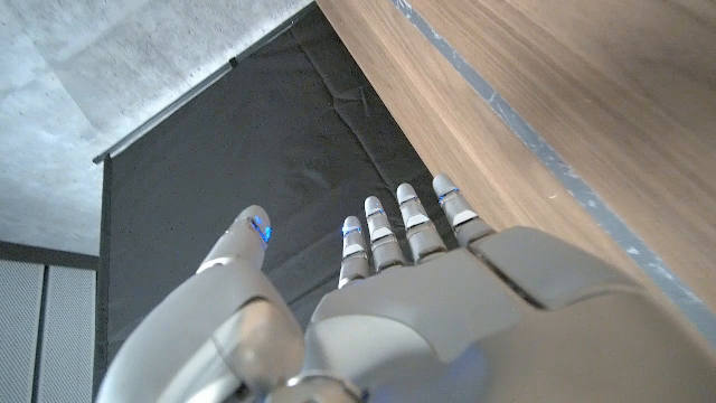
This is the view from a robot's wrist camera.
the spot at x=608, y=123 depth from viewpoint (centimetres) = 15
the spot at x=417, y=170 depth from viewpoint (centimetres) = 56
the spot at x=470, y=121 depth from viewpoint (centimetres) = 29
